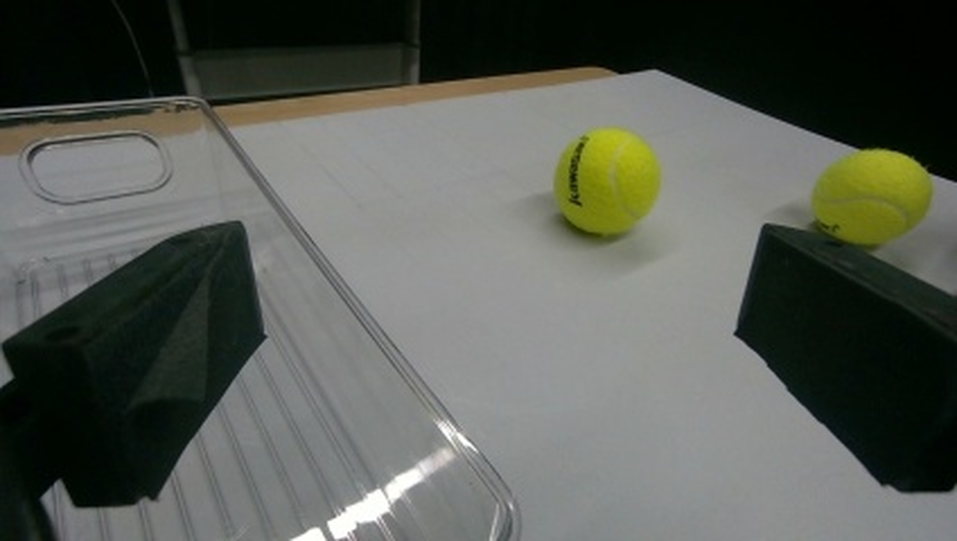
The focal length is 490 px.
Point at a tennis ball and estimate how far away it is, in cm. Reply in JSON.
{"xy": [606, 172], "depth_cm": 28.7}
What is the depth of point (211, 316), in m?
0.07
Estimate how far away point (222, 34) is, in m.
1.43
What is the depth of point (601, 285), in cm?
28.4
